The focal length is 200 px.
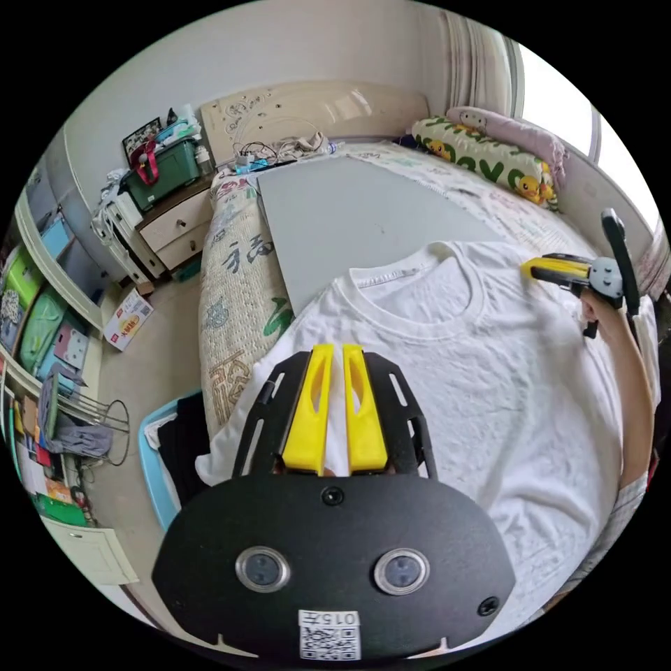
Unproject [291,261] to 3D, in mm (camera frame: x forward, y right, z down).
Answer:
(321, -79, -140)

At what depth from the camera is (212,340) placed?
0.29 m

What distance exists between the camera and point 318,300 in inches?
10.08

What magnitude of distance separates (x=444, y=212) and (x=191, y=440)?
33.74 inches

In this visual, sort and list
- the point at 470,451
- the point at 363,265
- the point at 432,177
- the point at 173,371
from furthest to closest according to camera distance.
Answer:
the point at 173,371, the point at 432,177, the point at 363,265, the point at 470,451

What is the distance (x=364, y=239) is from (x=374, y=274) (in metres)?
0.12

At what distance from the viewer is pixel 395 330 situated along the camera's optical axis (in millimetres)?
228

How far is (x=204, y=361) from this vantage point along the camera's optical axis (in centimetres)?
27.5

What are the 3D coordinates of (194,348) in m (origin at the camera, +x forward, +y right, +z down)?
(0.967, -0.830, 0.043)

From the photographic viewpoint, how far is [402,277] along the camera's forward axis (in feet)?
0.88

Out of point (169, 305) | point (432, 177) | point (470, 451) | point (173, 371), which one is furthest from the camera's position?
point (169, 305)

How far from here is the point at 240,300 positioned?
315 millimetres

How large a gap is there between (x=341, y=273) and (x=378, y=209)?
0.26m

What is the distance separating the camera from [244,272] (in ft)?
1.15

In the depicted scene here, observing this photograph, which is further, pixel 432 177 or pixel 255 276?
pixel 432 177

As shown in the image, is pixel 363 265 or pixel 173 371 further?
pixel 173 371

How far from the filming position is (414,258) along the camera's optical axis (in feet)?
0.94

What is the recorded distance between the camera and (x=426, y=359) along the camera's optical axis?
0.677 feet

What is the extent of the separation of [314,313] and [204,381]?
0.20 metres

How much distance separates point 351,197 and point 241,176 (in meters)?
0.88

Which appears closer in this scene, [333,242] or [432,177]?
[333,242]

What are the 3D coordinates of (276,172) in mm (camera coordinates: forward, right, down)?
(754, -311, -864)

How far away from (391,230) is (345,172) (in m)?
0.53
